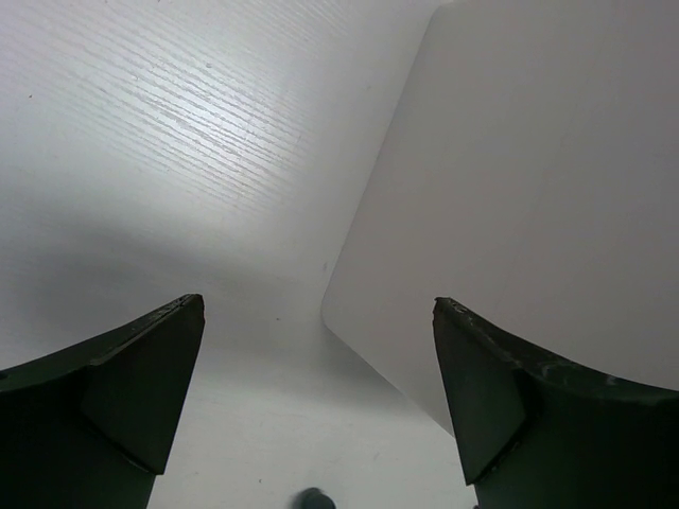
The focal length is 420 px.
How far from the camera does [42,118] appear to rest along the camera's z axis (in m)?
0.23

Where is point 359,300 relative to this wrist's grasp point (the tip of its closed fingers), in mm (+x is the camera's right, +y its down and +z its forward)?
(24, 12, 133)

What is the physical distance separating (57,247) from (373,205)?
0.20m

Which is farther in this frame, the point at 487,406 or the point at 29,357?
the point at 29,357

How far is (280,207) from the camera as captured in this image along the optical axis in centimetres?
29.3

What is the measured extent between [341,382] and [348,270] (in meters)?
0.10

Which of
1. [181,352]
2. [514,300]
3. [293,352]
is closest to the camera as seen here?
[181,352]

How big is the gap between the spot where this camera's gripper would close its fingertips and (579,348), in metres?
0.10

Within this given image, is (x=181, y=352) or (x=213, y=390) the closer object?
(x=181, y=352)

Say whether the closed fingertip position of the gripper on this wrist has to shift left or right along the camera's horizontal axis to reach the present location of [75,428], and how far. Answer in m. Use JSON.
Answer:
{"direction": "left", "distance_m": 0.043}

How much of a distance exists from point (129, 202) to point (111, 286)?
54 millimetres

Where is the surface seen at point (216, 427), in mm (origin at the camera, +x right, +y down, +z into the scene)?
(-85, 126, 308)

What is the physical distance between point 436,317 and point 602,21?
5.90 inches

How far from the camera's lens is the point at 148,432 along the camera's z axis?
107 millimetres

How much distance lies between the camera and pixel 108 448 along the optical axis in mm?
89

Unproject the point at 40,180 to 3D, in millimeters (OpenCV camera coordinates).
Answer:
(-163, -44, 231)

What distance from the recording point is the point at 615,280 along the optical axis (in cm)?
14.9

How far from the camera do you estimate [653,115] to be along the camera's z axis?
0.499ft

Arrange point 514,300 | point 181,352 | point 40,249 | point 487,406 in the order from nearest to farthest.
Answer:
point 487,406 < point 181,352 < point 514,300 < point 40,249

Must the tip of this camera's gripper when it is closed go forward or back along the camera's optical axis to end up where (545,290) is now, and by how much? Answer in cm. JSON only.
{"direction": "forward", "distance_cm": 2.1}

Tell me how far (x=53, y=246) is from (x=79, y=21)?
0.12m

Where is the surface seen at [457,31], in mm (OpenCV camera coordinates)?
(83, -149, 270)

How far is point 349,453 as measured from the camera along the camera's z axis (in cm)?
36.7

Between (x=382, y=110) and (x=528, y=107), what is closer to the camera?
(x=528, y=107)

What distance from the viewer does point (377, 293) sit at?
26.6 cm

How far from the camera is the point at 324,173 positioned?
30.1 cm

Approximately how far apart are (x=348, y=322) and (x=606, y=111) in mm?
187
